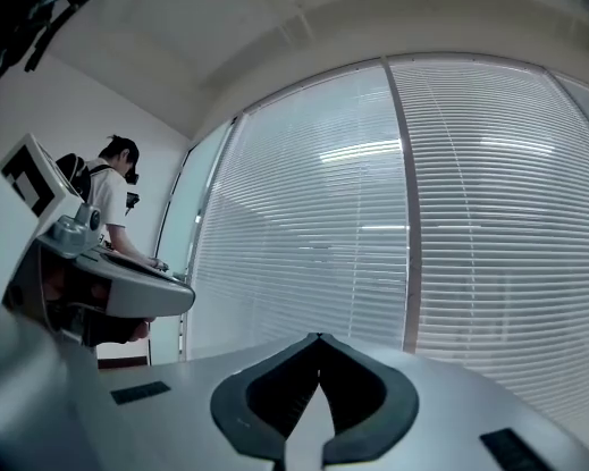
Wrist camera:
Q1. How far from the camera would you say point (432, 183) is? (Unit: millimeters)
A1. Approximately 407 millimetres.

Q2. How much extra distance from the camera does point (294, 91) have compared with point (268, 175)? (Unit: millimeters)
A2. Approximately 199 millimetres.

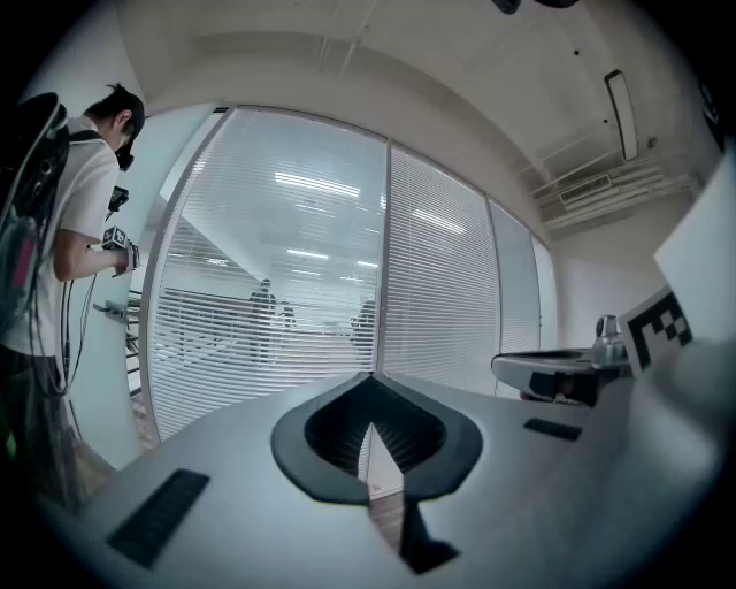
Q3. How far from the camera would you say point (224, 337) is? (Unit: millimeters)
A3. Approximately 534 millimetres.

